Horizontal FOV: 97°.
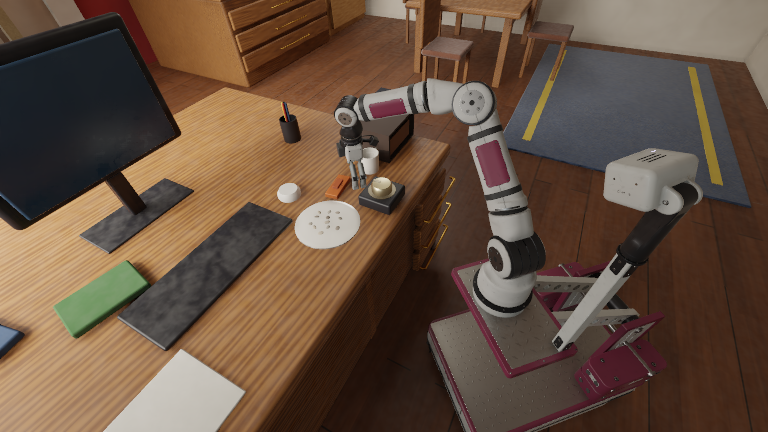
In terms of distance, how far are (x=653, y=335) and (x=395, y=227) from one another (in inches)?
61.45

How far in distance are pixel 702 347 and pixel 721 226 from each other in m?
1.052

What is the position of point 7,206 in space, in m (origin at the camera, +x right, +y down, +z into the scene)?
(-1.154, -0.029, 1.040)

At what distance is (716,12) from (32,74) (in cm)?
601.3

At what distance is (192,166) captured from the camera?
1655 millimetres

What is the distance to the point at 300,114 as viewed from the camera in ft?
6.489

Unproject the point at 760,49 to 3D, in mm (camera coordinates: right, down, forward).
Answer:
(4266, -1886, 3846)

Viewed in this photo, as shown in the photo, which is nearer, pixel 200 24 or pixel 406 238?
pixel 406 238

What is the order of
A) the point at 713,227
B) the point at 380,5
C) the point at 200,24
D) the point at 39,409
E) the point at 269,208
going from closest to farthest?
the point at 39,409
the point at 269,208
the point at 713,227
the point at 200,24
the point at 380,5

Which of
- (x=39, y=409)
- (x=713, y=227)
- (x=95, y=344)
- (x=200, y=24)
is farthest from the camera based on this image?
(x=200, y=24)

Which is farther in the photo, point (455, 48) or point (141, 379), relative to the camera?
point (455, 48)

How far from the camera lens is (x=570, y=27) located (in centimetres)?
368.1

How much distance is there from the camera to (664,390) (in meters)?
1.605

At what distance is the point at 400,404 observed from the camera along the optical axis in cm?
159.9

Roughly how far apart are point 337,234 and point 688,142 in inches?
131.37

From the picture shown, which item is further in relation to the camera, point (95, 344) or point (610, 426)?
point (610, 426)

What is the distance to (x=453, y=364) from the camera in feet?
4.876

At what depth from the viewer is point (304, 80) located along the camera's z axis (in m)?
4.120

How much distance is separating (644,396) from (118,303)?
2211mm

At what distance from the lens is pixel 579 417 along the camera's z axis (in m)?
1.538

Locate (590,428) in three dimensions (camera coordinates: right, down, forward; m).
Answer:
(0.917, 0.944, 1.507)

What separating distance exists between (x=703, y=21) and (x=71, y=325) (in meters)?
6.204

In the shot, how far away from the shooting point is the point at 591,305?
2.424ft
